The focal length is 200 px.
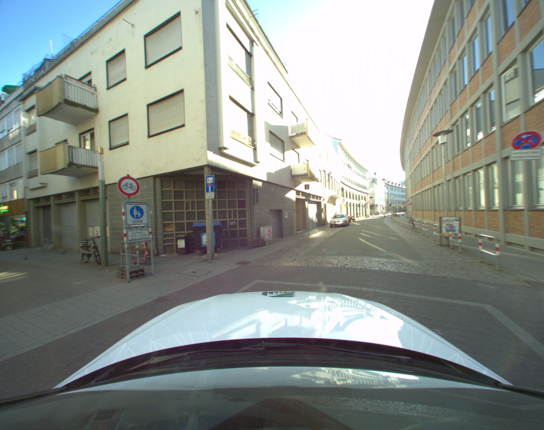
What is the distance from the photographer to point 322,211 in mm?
25460

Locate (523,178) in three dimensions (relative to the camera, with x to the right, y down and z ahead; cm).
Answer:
(837, -118, 687)

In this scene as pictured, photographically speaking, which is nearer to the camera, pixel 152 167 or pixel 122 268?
pixel 122 268

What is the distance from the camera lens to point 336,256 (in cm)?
705

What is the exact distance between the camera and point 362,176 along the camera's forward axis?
6430 cm

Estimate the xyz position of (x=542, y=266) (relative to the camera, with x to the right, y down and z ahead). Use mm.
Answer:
(6827, 1326, 5209)

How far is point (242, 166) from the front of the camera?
9870 mm

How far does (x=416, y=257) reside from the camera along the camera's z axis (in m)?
6.53

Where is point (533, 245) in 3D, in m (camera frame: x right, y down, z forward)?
(8.29, 1.01, 6.55)

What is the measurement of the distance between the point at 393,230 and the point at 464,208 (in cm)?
462

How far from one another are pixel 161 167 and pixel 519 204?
13886 millimetres

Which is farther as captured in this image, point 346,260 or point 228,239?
point 228,239

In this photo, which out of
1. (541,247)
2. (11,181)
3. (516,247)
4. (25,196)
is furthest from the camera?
(11,181)

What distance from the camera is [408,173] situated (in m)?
35.1

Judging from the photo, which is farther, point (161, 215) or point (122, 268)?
point (161, 215)

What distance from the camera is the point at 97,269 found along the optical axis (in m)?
7.14

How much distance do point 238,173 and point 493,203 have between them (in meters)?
11.3

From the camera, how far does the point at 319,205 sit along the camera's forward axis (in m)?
25.3

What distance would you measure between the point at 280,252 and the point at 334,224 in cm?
1479

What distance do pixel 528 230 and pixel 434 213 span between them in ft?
37.2

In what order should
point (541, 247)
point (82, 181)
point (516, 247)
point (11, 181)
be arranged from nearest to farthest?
point (541, 247) < point (516, 247) < point (82, 181) < point (11, 181)

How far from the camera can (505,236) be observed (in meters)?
7.89

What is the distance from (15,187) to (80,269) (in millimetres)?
18150
